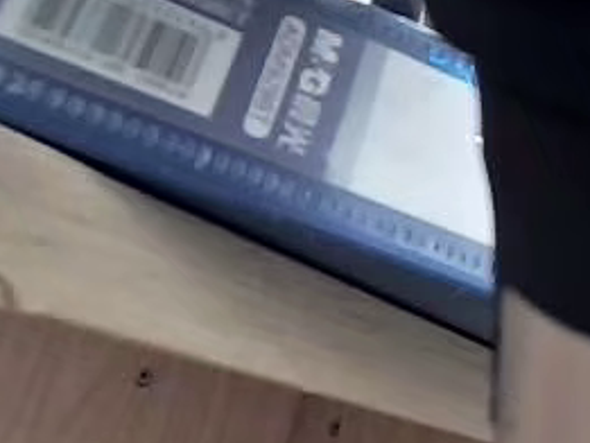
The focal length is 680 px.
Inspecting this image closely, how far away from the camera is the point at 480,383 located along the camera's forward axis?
0.127 metres

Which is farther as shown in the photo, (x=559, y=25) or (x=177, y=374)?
(x=177, y=374)

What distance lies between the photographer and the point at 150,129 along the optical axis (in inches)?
2.92

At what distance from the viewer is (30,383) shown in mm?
72

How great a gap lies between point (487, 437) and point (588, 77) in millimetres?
96

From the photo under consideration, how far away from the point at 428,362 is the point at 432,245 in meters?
0.023

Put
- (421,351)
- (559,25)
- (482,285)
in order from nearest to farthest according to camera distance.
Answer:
(559,25) → (482,285) → (421,351)

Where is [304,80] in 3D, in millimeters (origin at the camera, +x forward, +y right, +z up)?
(80, 1, 17)

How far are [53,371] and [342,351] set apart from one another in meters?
0.029

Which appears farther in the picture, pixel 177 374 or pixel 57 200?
pixel 177 374

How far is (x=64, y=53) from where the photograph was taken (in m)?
0.077

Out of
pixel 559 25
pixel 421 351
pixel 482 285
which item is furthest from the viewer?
pixel 421 351

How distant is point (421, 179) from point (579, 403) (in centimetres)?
3.0

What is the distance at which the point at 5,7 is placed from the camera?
7.5 cm

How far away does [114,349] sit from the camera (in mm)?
80

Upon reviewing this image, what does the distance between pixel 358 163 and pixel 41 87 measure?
0.112 ft

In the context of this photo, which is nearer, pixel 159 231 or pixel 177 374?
pixel 159 231

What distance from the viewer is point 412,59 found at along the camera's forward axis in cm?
8.4

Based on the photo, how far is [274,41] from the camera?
0.080 metres

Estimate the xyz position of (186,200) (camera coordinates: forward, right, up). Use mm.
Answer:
(73, -11, 2)

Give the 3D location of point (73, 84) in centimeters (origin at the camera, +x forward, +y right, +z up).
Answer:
(7.5, -2.3, 1.5)

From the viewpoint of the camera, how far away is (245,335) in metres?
0.067
